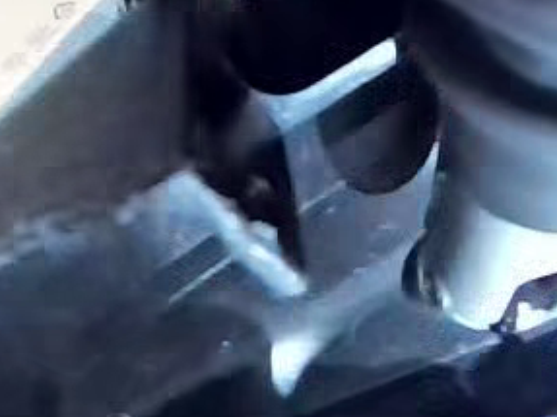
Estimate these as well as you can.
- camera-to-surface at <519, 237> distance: 8 centimetres
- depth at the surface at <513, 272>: 9 centimetres
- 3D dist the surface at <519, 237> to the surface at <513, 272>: 1 centimetre
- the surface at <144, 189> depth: 8 centimetres
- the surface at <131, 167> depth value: 8 centimetres
